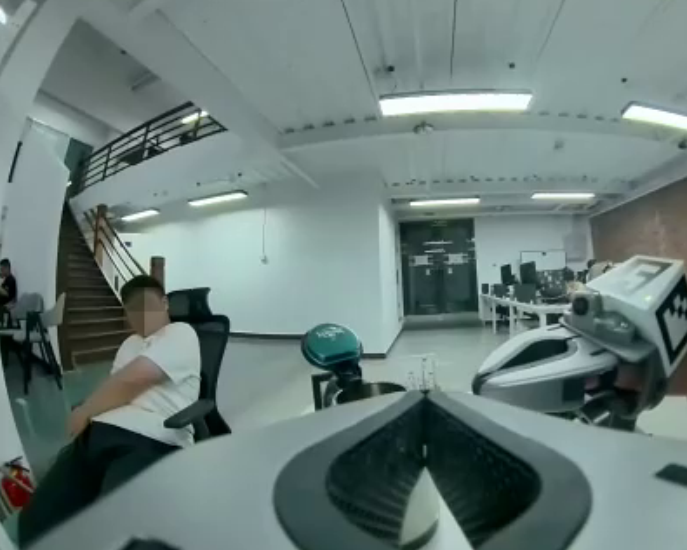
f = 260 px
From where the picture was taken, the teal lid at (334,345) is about 0.4 m away.
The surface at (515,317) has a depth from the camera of 3.5 m.
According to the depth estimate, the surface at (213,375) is 1.2 m from the camera.
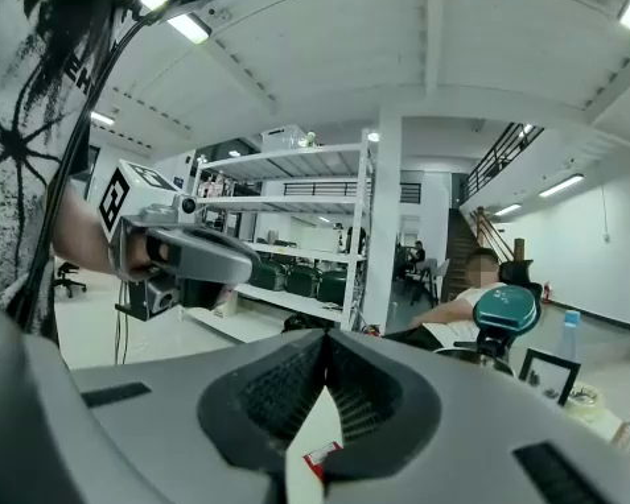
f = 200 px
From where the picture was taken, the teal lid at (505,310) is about 0.2 m away.
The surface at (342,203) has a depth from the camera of 1.5 m.
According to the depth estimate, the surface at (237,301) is 2.5 m from the camera.
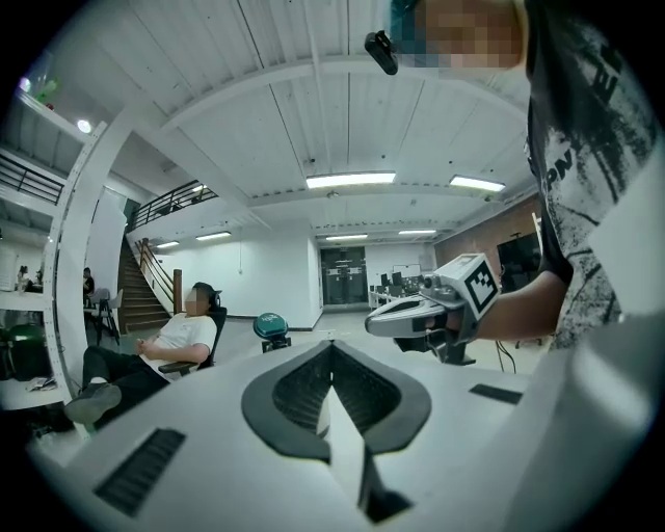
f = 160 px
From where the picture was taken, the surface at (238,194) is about 2.5 m away.
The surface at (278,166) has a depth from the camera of 2.1 m.
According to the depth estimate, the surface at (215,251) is 4.1 m from the camera.
